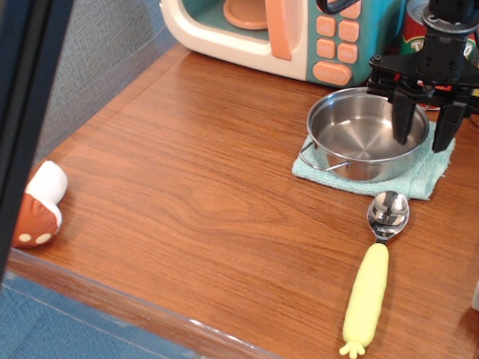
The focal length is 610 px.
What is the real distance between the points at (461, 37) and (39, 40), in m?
0.332
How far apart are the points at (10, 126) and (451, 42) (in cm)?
34.0
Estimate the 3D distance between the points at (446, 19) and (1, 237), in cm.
33.9
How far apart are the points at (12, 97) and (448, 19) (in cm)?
33.2
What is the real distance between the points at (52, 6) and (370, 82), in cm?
35.0
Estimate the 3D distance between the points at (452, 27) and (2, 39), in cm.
33.2
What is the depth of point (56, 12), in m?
0.154
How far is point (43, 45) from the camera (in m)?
0.155
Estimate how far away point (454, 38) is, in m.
0.424
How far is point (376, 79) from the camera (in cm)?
47.6
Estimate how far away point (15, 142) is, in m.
0.160
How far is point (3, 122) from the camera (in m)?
0.155
